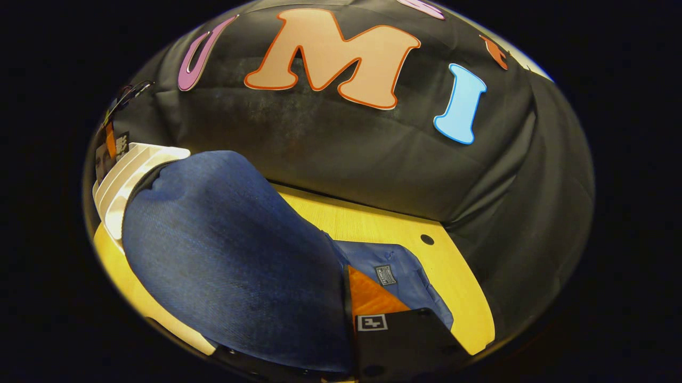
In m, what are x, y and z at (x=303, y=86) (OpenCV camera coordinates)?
(-0.083, -0.272, 0.293)

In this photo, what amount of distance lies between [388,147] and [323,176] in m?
0.190

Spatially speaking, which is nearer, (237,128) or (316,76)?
(316,76)

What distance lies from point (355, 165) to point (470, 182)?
0.430 meters

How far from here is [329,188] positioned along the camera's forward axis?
47.0cm

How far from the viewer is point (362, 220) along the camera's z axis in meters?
0.476

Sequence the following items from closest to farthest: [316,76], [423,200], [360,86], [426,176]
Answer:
[316,76] < [360,86] < [426,176] < [423,200]

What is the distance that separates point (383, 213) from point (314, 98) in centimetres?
42.9

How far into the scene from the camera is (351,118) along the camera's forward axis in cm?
35.7

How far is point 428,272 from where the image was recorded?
0.351 metres

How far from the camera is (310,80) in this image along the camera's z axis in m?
0.281

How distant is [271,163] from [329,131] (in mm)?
176

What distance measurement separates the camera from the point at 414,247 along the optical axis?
430mm

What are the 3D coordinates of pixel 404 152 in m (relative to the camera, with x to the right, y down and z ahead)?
(0.163, -0.131, 0.413)

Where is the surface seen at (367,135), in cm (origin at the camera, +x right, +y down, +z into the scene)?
(6.2, -16.6, 38.4)

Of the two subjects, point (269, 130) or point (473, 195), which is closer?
point (269, 130)

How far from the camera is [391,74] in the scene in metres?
0.286

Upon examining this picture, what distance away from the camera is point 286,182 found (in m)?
0.458

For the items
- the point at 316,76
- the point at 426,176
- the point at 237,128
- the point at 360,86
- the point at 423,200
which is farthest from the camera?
the point at 423,200

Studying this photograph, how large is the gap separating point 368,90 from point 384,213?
1.366ft

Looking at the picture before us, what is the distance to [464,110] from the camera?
33.6cm

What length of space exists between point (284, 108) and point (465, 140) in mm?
510
